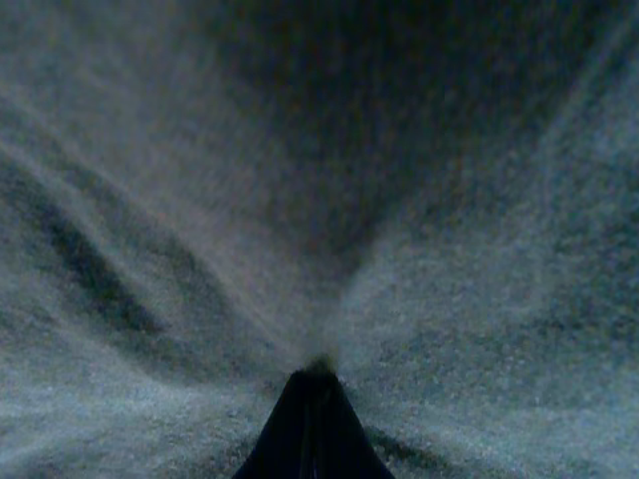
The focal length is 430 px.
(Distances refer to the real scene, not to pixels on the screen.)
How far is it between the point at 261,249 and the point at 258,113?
0.025 m

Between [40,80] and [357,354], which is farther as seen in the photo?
[357,354]

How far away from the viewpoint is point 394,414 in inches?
3.87

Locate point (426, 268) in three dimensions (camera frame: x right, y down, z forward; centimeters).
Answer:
(2.0, 0.5, 7.9)

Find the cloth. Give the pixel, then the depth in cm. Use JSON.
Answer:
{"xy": [157, 200], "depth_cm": 7.7}

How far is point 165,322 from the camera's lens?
0.090m

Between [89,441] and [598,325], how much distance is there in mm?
127

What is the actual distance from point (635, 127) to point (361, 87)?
0.041m

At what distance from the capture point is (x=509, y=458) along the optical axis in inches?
4.12

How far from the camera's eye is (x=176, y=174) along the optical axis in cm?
7.4

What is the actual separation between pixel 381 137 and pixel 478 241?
0.085 ft

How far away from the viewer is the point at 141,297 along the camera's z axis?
8.7 cm

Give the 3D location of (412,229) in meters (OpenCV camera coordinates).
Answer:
(0.016, -0.002, 0.075)

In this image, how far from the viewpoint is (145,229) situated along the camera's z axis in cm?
8.0

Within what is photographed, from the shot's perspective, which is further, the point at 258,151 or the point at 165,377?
the point at 165,377

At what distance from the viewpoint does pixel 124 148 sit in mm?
72

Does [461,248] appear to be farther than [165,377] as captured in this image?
No

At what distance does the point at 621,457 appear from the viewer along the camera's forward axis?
0.332 ft
